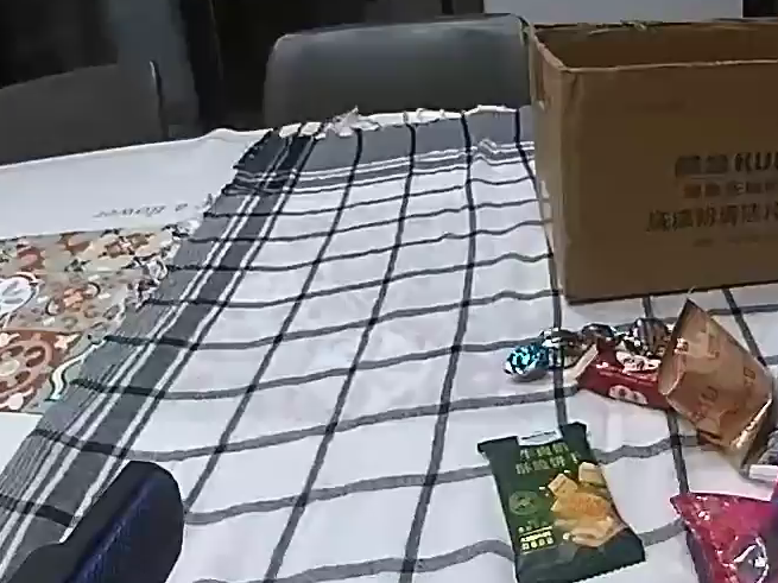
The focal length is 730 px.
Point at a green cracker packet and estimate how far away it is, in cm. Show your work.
Pixel: (561, 517)
Edges: (505, 518), (608, 489)
Size in pixels = √((608 - 505)² + (518 - 489)²) = 107 px
Physical size ≈ 4.6 cm
Distance from the camera = focal length × physical size / size in pixels = 730 × 4.6 / 107 = 31.4 cm
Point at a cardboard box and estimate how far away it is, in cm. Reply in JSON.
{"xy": [700, 152], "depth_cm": 41.3}
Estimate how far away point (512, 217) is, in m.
0.59
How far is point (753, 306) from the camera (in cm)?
44.1
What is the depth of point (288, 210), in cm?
65.2
